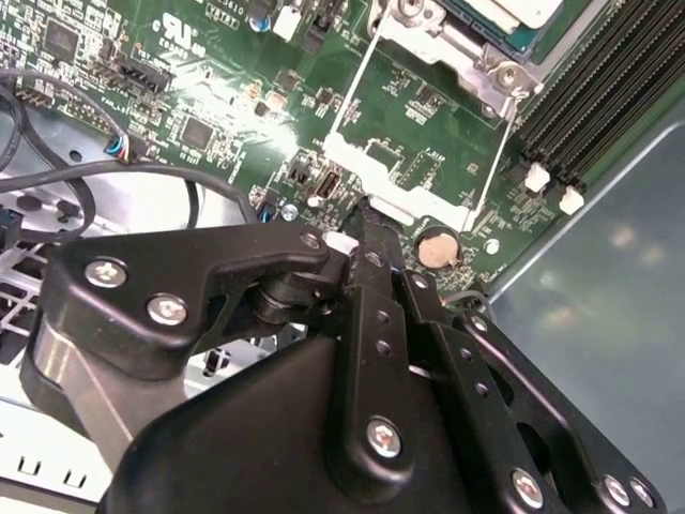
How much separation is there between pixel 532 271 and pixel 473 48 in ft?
0.358

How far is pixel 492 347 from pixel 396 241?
0.051 meters

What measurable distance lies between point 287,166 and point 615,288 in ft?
0.572

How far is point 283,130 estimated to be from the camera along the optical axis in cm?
18.0

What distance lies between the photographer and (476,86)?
16.3 cm

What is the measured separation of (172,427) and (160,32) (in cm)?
15.6

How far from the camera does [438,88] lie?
6.70 inches

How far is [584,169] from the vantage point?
0.184 metres

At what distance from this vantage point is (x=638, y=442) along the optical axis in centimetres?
28.5

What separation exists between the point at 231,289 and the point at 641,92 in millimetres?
179

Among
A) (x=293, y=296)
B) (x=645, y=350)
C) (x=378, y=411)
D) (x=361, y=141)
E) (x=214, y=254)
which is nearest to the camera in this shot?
(x=378, y=411)

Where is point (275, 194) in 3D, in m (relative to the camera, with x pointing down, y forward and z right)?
(-0.028, 0.197, -0.030)

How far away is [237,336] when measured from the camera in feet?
0.329

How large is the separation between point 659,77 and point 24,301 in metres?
0.274

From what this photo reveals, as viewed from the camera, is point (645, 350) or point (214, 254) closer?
point (214, 254)

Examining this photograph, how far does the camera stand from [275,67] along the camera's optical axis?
166 mm

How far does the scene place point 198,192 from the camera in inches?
8.26

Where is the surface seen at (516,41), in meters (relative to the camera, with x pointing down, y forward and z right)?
(-0.078, 0.154, 0.064)

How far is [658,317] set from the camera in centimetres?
22.7

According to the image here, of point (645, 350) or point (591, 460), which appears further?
point (645, 350)

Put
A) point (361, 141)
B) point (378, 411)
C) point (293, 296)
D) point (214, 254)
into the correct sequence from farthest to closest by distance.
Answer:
point (361, 141), point (293, 296), point (214, 254), point (378, 411)

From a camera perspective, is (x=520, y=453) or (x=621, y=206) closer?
(x=520, y=453)

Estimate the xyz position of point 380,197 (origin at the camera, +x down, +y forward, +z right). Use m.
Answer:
(-0.019, 0.140, 0.013)
